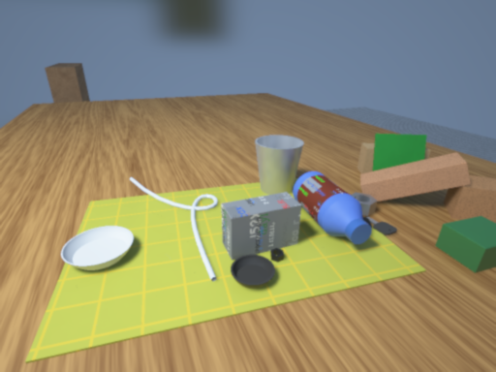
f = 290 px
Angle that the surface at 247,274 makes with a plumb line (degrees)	90
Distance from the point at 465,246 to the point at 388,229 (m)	0.092
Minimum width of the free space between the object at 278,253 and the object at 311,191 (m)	0.068
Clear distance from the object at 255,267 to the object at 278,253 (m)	0.012
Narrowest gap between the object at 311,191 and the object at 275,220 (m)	0.035
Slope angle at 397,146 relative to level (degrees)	70
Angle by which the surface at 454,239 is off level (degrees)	90
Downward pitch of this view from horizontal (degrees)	25
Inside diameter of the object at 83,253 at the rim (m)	0.078
